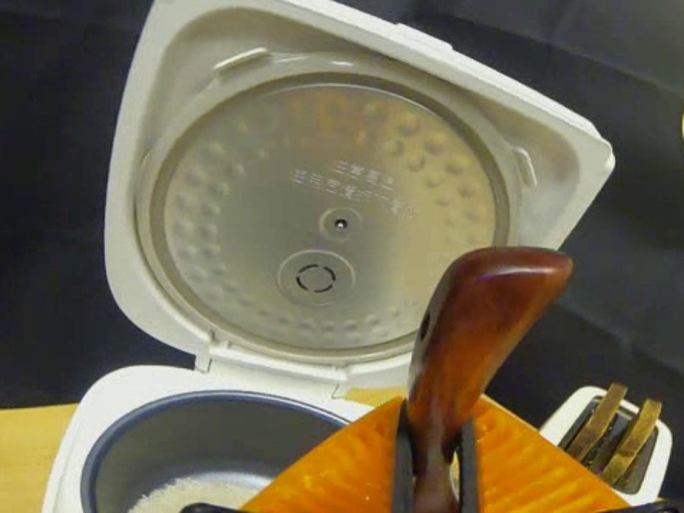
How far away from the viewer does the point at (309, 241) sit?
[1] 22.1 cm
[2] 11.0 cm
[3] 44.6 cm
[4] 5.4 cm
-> [1]
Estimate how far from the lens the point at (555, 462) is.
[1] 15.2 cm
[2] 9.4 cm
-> [2]
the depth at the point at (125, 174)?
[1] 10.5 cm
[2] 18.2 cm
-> [2]
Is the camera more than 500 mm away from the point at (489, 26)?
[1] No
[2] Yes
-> [2]
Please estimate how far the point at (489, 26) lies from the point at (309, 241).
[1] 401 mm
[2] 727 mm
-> [2]
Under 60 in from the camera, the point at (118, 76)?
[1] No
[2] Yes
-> [2]
